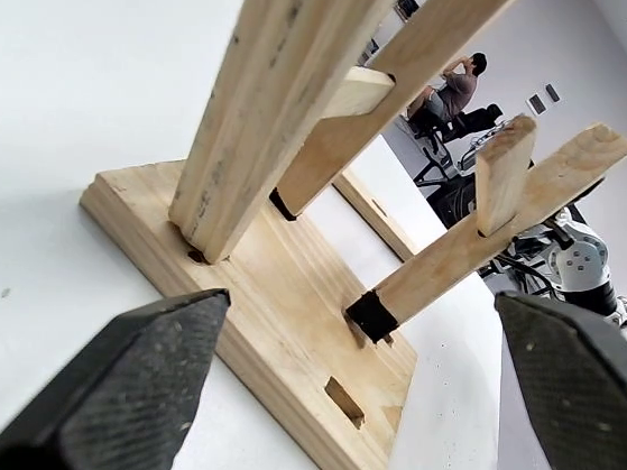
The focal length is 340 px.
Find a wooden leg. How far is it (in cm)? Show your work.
Position in the image: (586, 157)
Edges: (358, 326), (619, 135)
Span in the image = √((619 - 358)² + (326 - 135)²) = 323 px
Physical span ≈ 24.3 cm
Distance = focal length · physical span / span in the image = 340 · 24.3 / 323 = 25.6 cm
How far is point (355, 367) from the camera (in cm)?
24.8
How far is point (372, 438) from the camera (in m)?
0.216
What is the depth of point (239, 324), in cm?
18.4
